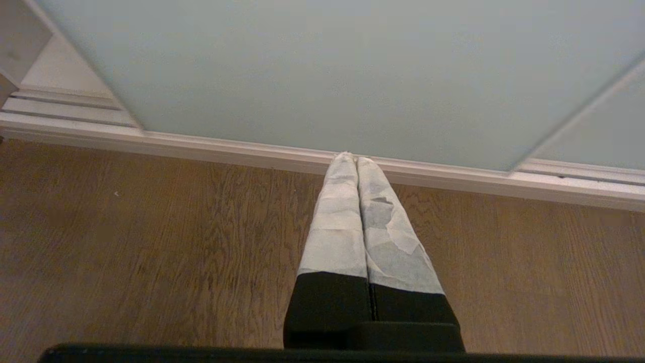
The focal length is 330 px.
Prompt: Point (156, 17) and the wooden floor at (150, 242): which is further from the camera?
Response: The wooden floor at (150, 242).

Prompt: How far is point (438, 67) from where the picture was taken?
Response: 45.2 cm.

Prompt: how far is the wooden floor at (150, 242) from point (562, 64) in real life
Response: 77.8 cm.

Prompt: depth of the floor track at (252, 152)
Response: 71.4 cm.

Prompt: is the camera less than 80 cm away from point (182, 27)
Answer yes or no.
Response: Yes.

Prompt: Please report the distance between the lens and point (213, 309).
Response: 62.8 cm.

